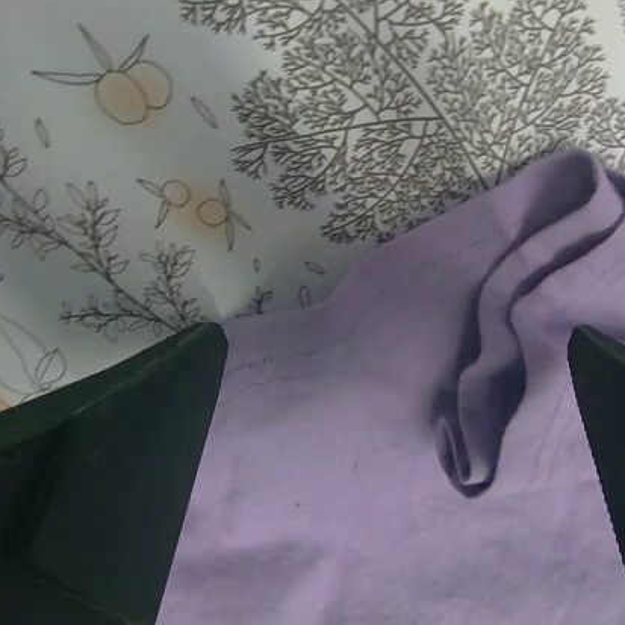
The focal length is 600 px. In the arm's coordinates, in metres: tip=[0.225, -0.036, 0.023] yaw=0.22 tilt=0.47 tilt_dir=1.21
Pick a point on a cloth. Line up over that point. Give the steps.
Cloth: at (397, 474)
Spot straight below the gripper: (383, 321)
Gap right in the picture: about 0.004 m
Gap up in the picture: about -0.056 m
Picture right, in the arm's axes = (cos(yaw), sin(yaw)) = (cos(0.22), sin(0.22)) = (0.976, 0.218)
Picture up, in the arm's axes = (-sin(yaw), cos(yaw)) = (-0.218, 0.976)
Move = gap right * picture right + gap up * picture up = 0.004 * (0.976, 0.218) + (-0.056) * (-0.218, 0.976) = (0.016, -0.054) m
New position = tip + move = (0.225, -0.036) + (0.016, -0.054) = (0.241, -0.090) m
Distance to move = sqrt(0.016^2 + (-0.054)^2) = 0.056 m
Lined up already (within 0.02 m)? 0.056 >= 0.02, so no
